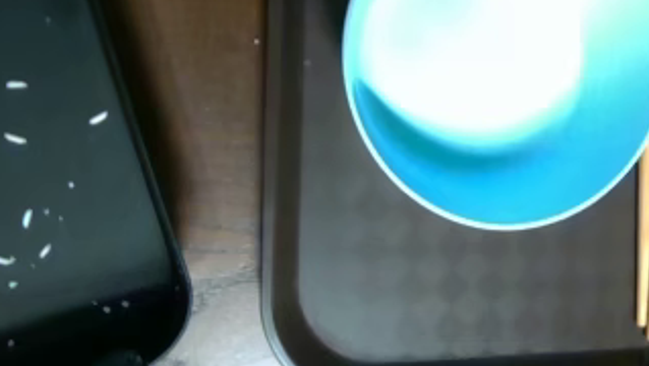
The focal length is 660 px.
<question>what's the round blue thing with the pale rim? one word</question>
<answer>bowl</answer>
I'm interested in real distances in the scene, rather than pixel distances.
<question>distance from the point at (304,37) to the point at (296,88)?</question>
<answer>2.0 centimeters</answer>
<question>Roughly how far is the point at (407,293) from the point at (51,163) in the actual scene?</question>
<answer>14.5 centimeters</answer>
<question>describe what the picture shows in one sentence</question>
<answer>A blue bowl on a dark tray on a wooden table, with a black tray-like surface on the left scattered with small white grains, and part of a light brown stick at the right edge.</answer>
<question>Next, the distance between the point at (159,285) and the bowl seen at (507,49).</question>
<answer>16.5 centimeters</answer>
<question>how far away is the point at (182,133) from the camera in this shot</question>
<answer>25.6 centimeters</answer>
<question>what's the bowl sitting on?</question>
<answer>a dark tray</answer>
